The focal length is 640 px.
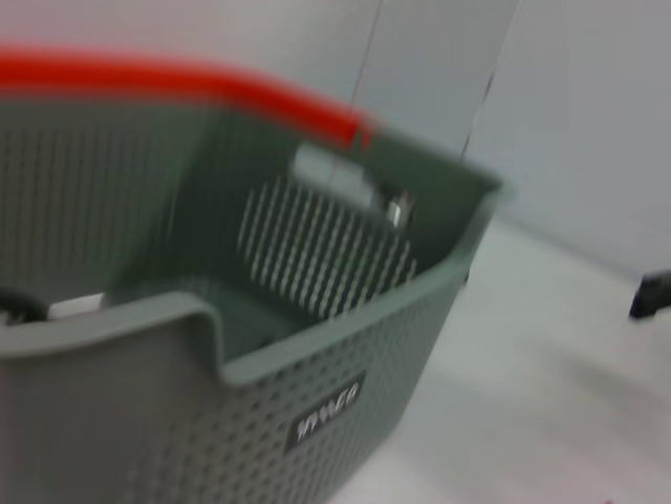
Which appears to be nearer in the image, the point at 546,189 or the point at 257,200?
the point at 257,200

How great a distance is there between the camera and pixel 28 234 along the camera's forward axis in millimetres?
422

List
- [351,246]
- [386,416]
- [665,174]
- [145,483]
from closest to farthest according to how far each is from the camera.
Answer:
[145,483] < [386,416] < [351,246] < [665,174]

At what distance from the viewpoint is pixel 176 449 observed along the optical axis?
207 millimetres

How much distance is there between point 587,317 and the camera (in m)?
0.741

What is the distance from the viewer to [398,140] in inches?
17.53

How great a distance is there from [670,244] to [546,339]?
34.1cm

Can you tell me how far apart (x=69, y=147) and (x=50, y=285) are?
0.332 feet

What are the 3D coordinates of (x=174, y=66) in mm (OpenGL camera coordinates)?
(-110, 135, -457)

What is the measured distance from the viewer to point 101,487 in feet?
0.616

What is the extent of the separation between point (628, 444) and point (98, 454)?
0.473 m

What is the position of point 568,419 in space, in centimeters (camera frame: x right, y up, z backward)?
(19.9, -13.6, -53.5)

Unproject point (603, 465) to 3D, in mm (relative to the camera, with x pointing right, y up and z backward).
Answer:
(208, -159, -490)

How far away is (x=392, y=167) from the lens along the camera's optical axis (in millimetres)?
450

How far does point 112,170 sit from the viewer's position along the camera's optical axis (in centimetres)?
45.1

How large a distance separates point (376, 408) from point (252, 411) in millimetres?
141

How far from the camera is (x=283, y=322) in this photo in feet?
1.740

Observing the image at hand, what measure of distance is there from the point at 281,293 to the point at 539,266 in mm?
460

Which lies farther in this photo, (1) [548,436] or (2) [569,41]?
(2) [569,41]

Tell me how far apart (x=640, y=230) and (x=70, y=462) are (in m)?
0.885

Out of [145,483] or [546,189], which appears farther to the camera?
[546,189]

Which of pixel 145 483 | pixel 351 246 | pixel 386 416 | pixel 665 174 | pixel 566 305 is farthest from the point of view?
pixel 665 174

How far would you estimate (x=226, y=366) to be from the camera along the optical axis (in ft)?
0.671
